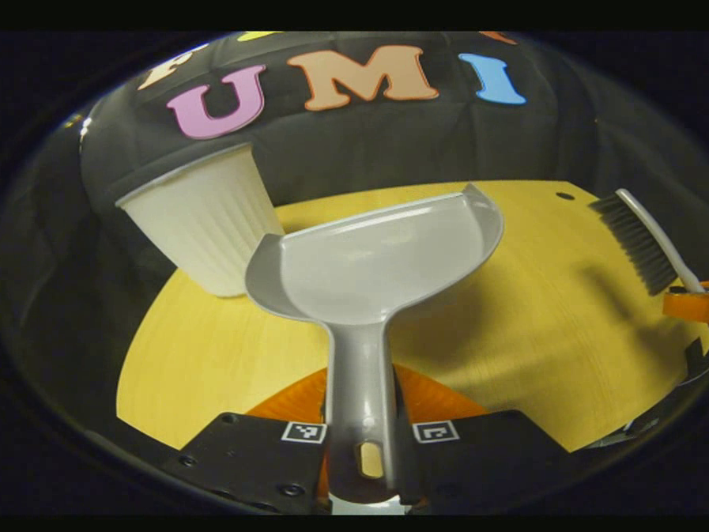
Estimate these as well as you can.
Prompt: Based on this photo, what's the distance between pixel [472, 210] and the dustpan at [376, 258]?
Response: approx. 9.3 centimeters

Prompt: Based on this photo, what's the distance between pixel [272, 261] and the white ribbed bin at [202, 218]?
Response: approx. 10.0 centimeters

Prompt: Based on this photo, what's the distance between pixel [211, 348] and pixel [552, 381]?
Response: approx. 33.5 centimeters

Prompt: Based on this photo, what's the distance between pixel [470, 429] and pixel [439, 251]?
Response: approx. 14.3 centimeters

